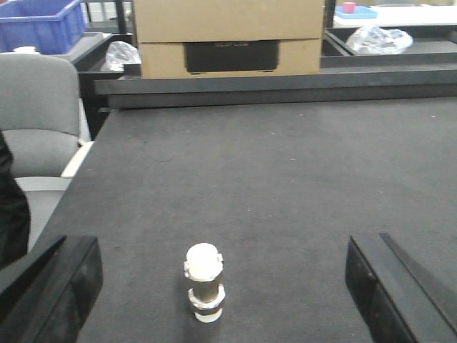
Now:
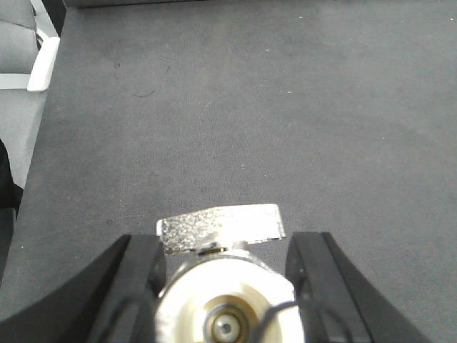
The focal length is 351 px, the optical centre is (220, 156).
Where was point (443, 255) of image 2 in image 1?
[454, 283]
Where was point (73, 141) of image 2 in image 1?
[98, 190]
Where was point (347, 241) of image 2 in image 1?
hidden
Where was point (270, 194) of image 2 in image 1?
[274, 230]
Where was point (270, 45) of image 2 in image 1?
[275, 130]
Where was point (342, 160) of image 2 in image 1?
[343, 206]
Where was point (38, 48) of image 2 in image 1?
[80, 152]
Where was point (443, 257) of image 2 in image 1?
[454, 284]
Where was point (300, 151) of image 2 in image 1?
[302, 199]
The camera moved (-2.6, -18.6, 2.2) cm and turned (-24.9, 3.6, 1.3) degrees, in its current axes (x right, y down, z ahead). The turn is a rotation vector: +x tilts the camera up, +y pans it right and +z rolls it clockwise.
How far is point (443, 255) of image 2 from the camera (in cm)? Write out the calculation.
In image 1: (454, 283)
Lens distortion: small
Corrected for the turn = (454, 283) rotated by (24.9, -3.6, -1.3) degrees = (413, 119)
Shift in y = 119 - 255 = -136 px
Pixels from centre = 119 - 156 = -37 px
Depth = (focal length * move down - pixels from centre * move ahead) / shift = (351 * (-18.6) - (-37) * 2.2) / (-136) = (-6528.6 - (-81.4)) / (-136) = -6447.2 / (-136) = 47.4 cm
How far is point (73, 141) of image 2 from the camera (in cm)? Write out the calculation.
In image 1: (98, 190)
Lens distortion: small
Corrected for the turn = (98, 190) rotated by (24.9, -3.6, -1.3) degrees = (64, 35)
Shift in y = 35 - 141 = -106 px
Pixels from centre = 35 - 156 = -121 px
Depth = (focal length * move down - pixels from centre * move ahead) / shift = (351 * (-18.6) - (-121) * 2.2) / (-106) = (-6528.6 - (-266.2)) / (-106) = -6262.4 / (-106) = 59.1 cm
